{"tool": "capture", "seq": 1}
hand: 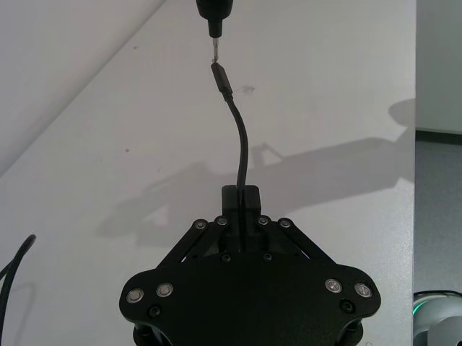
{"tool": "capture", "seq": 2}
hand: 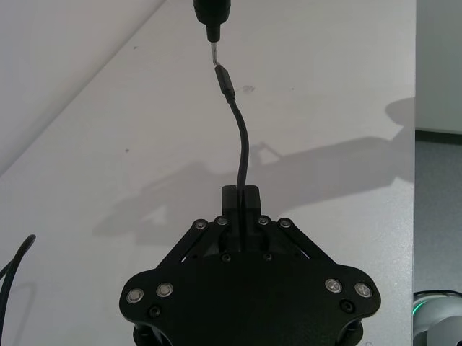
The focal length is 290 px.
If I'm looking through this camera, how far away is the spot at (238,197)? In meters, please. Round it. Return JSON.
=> {"estimate_m": 0.17}
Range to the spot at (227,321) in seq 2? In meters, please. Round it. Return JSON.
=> {"estimate_m": 0.10}
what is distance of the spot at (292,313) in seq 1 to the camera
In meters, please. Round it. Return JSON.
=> {"estimate_m": 0.10}
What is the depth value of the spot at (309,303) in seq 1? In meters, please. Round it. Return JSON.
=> {"estimate_m": 0.10}
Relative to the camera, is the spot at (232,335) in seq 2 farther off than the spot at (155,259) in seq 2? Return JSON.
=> {"estimate": false}
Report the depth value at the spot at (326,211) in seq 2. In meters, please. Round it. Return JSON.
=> {"estimate_m": 0.28}
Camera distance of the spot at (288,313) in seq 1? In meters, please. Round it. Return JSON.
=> {"estimate_m": 0.10}
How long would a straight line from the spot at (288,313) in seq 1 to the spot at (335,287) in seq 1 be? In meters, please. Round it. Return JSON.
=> {"estimate_m": 0.02}
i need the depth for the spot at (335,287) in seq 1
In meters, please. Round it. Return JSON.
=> {"estimate_m": 0.10}
